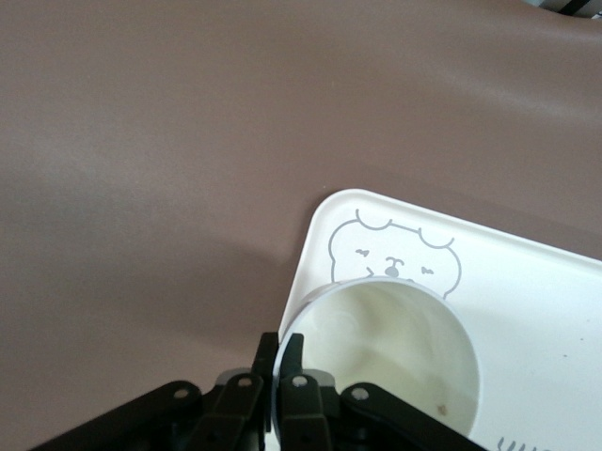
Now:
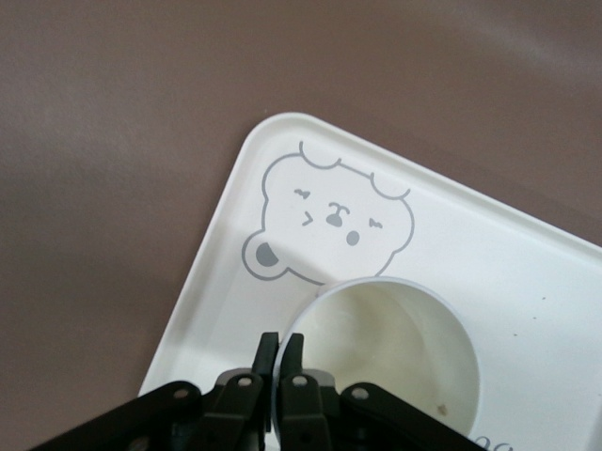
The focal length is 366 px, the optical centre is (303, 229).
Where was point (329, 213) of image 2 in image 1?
[387, 266]
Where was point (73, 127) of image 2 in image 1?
[175, 219]
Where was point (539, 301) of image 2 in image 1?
[584, 323]
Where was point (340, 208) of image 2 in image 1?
[395, 261]
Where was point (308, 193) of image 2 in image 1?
[367, 251]
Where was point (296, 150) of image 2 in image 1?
[354, 217]
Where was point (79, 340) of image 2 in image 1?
hidden
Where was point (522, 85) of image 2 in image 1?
[544, 134]
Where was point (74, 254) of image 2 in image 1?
[185, 320]
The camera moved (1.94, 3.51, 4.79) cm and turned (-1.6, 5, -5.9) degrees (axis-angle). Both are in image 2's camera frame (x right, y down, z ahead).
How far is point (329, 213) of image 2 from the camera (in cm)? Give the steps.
Same point in image 1: (387, 266)
Lens distortion: small
Corrected for the turn = (387, 266) rotated by (1.6, -5, 5.9) degrees = (350, 262)
Shift in y = 262 - 213 = 49 px
Pixels from centre = 262 - 229 = 33 px
Depth = (focal length × move down - pixels from centre × move ahead) / shift = (366 × 3.51 - 33 × 4.79) / 49 = (1284.66 - 158.07) / 49 = 1126.59 / 49 = 23.0 cm
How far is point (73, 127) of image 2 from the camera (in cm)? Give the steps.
Same point in image 1: (175, 219)
Lens distortion: small
Corrected for the turn = (175, 219) rotated by (1.6, -5, 5.9) degrees = (140, 193)
Shift in x = 140 - 73 = 67 px
Pixels from centre = 140 - 303 = -163 px
Depth = (focal length × move right - pixels from centre × move ahead) / shift = (366 × 1.94 - (-163) × 4.79) / 67 = (710.04 - (-780.77)) / 67 = 1490.81 / 67 = 22.3 cm
